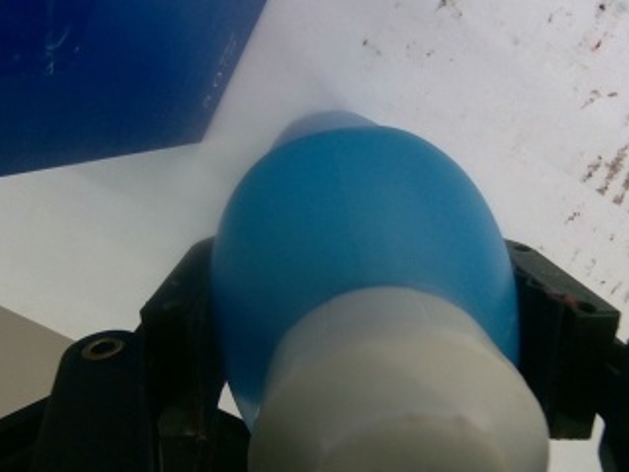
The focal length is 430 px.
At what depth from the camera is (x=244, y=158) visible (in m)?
0.224

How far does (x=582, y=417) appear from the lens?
7.7 cm

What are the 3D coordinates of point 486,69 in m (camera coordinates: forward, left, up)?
(0.213, -0.086, 0.083)

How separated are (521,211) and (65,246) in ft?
0.829

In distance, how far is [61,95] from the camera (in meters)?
0.082

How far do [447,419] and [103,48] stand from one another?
9.1cm

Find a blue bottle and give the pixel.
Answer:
(362, 236)

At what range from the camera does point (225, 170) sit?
226 mm

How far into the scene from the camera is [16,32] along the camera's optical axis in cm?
6.3

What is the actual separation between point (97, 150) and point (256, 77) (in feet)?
0.397

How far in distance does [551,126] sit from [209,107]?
0.174 meters

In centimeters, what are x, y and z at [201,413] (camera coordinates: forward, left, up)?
(7.6, 2.0, -3.2)

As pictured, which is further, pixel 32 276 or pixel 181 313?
pixel 32 276

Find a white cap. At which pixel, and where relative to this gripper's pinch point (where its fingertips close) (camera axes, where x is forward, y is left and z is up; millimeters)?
(400, 392), offset (-63, 0, -11)

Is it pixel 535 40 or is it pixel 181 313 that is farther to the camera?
pixel 535 40

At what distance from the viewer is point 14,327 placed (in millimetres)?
256

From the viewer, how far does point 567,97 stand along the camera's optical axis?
217 millimetres

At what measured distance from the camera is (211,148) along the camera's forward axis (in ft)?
0.729

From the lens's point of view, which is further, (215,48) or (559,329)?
(215,48)
